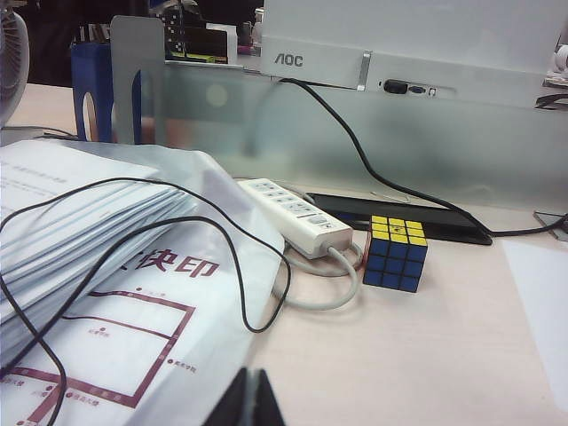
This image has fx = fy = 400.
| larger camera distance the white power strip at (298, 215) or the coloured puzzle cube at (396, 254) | The white power strip. |
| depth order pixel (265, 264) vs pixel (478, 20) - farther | Pixel (478, 20). |
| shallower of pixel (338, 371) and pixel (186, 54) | Pixel (338, 371). |
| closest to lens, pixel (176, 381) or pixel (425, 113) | Pixel (176, 381). |
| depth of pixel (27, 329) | 27.6 centimetres. |
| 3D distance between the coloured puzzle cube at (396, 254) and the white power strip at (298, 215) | 12.6 centimetres. |
